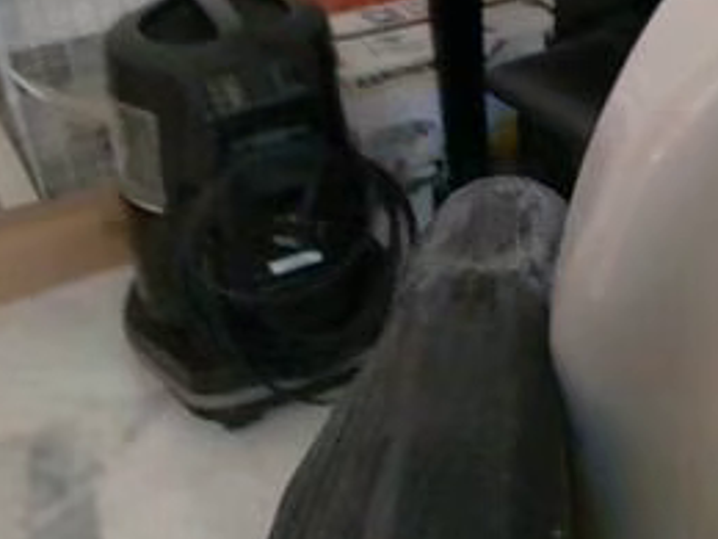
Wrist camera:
Of the spot at pixel [584, 236] and the spot at pixel [147, 117], the one nearer the lens is the spot at pixel [584, 236].
Seen from the camera, the spot at pixel [553, 440] lies at a depth of 61 mm.
Measured from the camera, the spot at pixel [277, 239] is 1115 mm away.
The distance from the camera to the spot at pixel [622, 244] comes out to 59 mm.
Looking through the camera, the spot at pixel [346, 402] is about 68 mm away.
The scene depth at the spot at pixel [272, 37] is 1112 mm.
Between the spot at pixel [277, 239] and the spot at pixel [147, 117], the distance is 174 mm.
